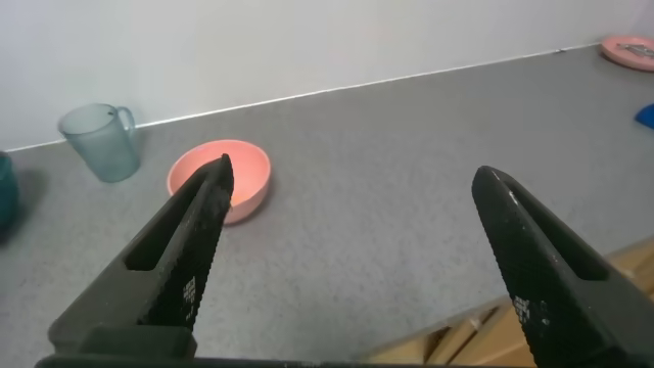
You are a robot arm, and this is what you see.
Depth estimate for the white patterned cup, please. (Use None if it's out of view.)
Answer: None
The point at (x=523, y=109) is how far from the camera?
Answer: 73.4 centimeters
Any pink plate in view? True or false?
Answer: True
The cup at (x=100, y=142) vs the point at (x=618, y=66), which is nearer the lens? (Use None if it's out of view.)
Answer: The cup at (x=100, y=142)
